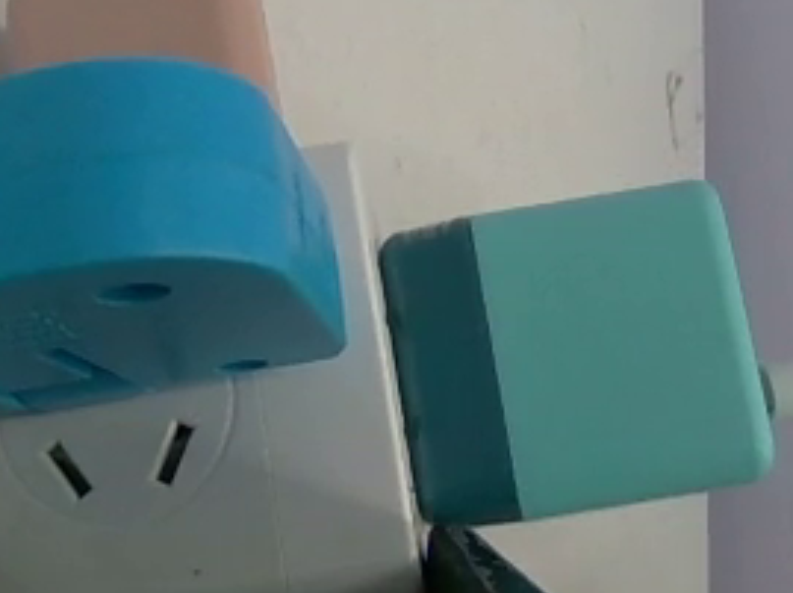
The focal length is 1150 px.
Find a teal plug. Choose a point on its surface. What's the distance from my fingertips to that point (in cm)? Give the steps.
Where the fingertips would meet: at (200, 545), depth ≈ 14.8 cm
Teal plug: at (576, 358), depth ≈ 14.9 cm
Ahead = object depth - fingertip depth = 14.9 - 14.8 = 0.1 cm
Right of the fingertips ≈ 4.9 cm
Down from the fingertips ≈ -2.4 cm
Distance = √(ahead² + right² + down²) = √(0.1² + 4.9² + (-2.4)²) = 5.5 cm
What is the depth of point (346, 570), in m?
0.139
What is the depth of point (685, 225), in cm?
15.2
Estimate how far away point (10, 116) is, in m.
0.093
